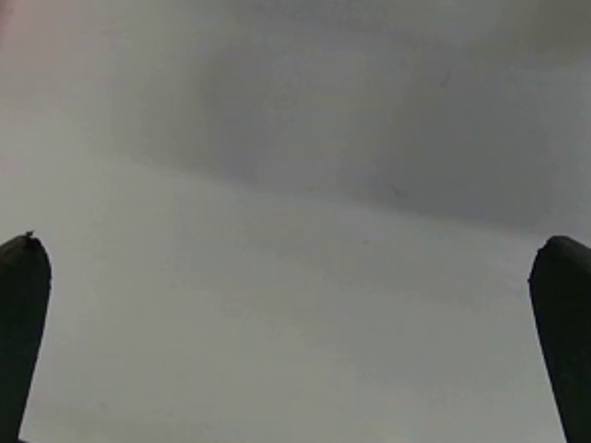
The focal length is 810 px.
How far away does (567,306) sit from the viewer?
0.132m

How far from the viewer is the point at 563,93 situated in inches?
6.85

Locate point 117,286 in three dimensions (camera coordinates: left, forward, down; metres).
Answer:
(0.059, 0.273, 0.021)

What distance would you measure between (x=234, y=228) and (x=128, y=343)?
0.081 metres

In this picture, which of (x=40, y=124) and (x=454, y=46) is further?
(x=40, y=124)

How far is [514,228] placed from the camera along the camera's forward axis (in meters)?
0.202

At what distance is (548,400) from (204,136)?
0.124 metres

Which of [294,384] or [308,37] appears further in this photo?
[294,384]

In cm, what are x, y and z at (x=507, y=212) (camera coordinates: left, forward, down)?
(-5.2, 20.0, -0.3)

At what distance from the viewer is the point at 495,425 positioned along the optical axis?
0.828 feet

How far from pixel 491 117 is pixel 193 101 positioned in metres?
0.077

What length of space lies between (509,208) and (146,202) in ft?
0.348

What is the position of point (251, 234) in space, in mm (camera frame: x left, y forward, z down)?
(13, 236, 3)

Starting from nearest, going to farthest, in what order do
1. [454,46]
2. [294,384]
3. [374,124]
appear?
[454,46] < [374,124] < [294,384]

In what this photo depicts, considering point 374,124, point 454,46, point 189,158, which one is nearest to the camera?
point 454,46

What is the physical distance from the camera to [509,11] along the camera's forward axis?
6.53 inches

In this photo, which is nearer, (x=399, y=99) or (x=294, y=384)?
(x=399, y=99)

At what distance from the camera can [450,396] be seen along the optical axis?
0.251 meters

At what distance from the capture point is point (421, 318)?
234mm

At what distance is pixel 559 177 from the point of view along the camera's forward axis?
0.617 feet

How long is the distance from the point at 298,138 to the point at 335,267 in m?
0.044

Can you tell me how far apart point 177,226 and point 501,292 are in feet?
0.314

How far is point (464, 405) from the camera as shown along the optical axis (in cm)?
25.1
